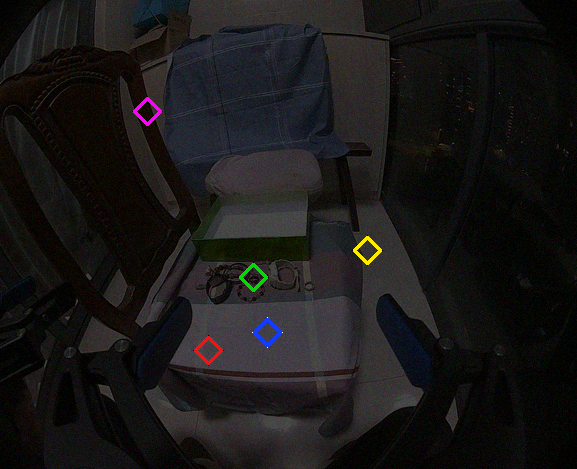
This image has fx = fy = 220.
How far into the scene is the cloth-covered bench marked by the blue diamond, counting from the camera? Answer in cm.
37.5 cm
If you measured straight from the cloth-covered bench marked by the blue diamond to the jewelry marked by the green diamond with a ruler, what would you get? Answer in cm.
13.9 cm
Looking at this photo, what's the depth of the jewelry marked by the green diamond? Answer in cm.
47.9 cm
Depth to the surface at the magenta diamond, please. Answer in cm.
40.3 cm
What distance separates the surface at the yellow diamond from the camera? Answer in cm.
110.6 cm
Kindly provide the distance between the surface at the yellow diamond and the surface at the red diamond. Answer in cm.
95.7 cm
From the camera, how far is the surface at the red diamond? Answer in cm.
34.8 cm
